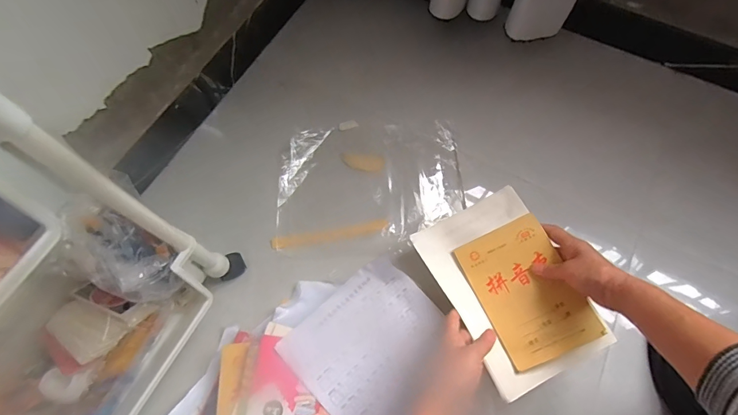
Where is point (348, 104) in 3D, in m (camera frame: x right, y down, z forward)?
(-0.041, -0.208, 0.763)

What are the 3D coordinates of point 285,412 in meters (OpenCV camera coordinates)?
(-0.109, 0.270, 0.498)

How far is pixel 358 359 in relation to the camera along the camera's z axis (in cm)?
53.4

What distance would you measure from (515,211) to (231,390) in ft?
1.56

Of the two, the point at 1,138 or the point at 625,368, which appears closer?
the point at 1,138

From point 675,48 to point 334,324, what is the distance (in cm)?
83.3

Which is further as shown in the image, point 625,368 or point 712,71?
point 712,71

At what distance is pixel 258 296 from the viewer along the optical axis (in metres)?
0.61

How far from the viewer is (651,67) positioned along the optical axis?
2.536ft

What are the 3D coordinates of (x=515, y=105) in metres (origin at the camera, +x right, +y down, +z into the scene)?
(0.293, -0.204, 0.760)

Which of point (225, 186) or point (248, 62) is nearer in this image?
point (225, 186)

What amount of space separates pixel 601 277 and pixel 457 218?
0.21m

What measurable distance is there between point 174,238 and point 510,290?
0.45 metres

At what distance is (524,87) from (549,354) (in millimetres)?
512

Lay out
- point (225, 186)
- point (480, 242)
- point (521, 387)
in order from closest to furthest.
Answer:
point (521, 387) → point (480, 242) → point (225, 186)

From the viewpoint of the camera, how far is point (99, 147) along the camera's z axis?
1.842ft

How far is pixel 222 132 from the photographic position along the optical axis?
707 mm

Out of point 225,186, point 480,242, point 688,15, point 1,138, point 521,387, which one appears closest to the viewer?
point 1,138

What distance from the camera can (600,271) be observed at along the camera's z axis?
0.45 metres

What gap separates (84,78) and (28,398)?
0.42 meters

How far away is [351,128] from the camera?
0.72m

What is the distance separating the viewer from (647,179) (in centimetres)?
72.2

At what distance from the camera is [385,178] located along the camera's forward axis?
68.0cm
